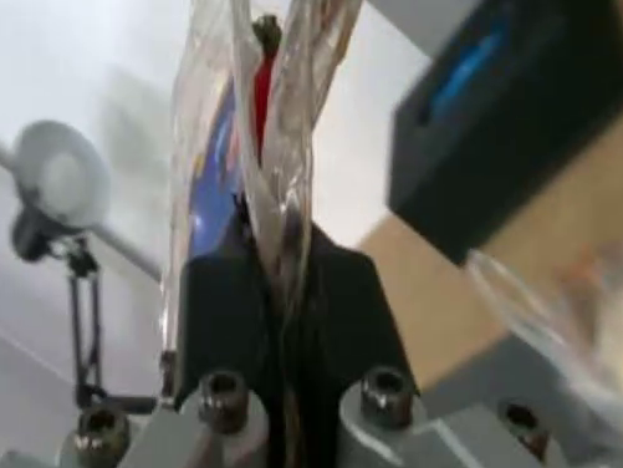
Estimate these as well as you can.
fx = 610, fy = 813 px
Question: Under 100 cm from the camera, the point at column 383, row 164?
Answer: Yes

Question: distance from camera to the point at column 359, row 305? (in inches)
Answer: Roughly 4.5 in from the viewpoint.

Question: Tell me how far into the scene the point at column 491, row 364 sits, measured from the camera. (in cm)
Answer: The depth is 54.3 cm.

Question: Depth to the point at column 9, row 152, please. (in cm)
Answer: Its depth is about 94.7 cm.

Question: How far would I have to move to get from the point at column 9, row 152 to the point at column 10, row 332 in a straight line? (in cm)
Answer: Looks like 38.4 cm.

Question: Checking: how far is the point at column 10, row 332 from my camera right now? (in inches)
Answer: Approximately 47.1 in.

